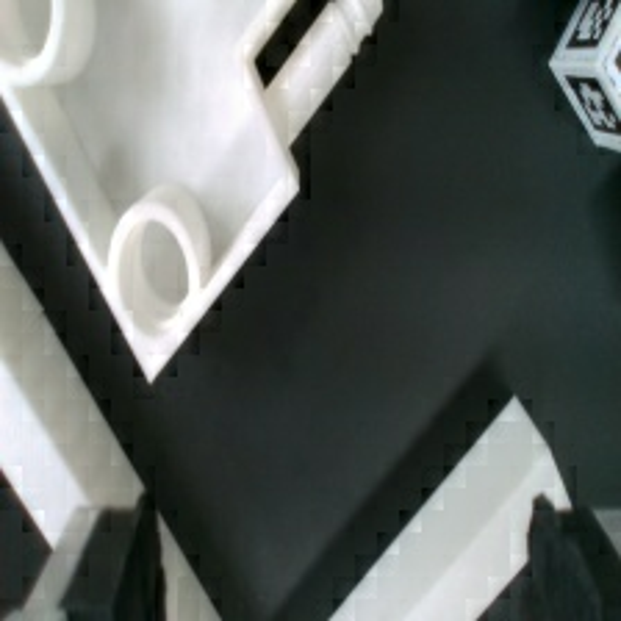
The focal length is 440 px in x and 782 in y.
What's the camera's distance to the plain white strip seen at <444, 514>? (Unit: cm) Close to 20.1 cm.
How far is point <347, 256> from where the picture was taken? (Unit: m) It's about 0.192 m away.
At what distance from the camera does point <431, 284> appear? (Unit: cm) 19.5 cm, roughly.
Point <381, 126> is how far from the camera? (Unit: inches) The camera is 7.2 in from point <381, 126>.
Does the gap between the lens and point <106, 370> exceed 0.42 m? no
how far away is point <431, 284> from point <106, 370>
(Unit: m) About 0.146 m apart.
